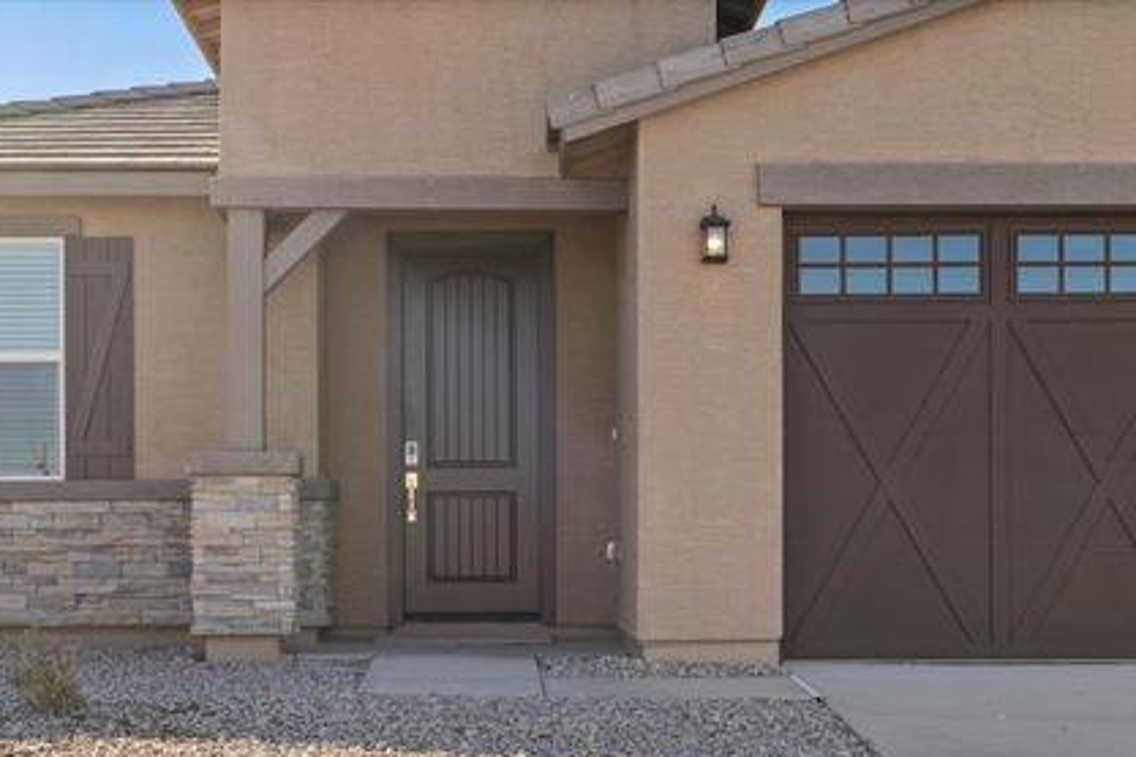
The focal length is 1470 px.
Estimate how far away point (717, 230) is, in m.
8.82
